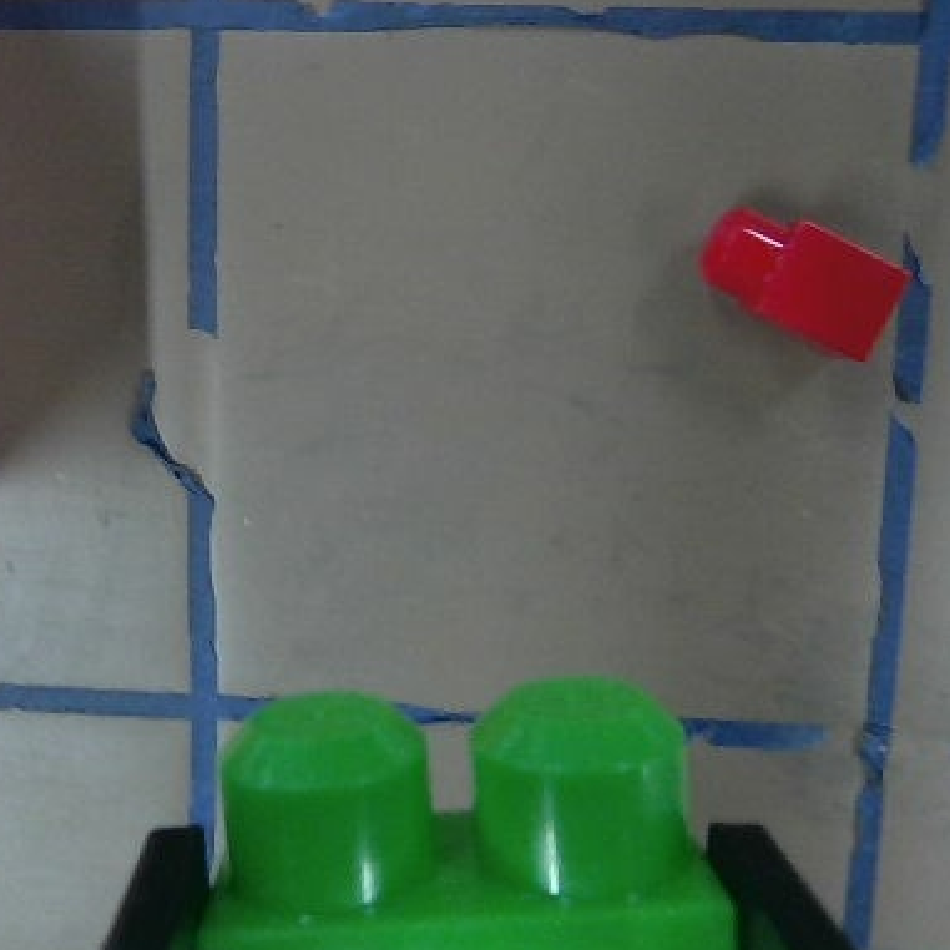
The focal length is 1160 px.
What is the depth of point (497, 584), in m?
0.401
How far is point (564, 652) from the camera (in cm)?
40.3
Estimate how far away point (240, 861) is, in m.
0.138
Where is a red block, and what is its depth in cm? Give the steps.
Pixel: (831, 292)
Edge pixels: (712, 232), (888, 320)
Size in the image = √((888 − 712)² + (320 − 232)²) = 197 px
Actual size ≈ 5.9 cm
Depth = focal length × actual size ÷ size in the image = 1160 × 5.9 ÷ 197 = 34.7 cm
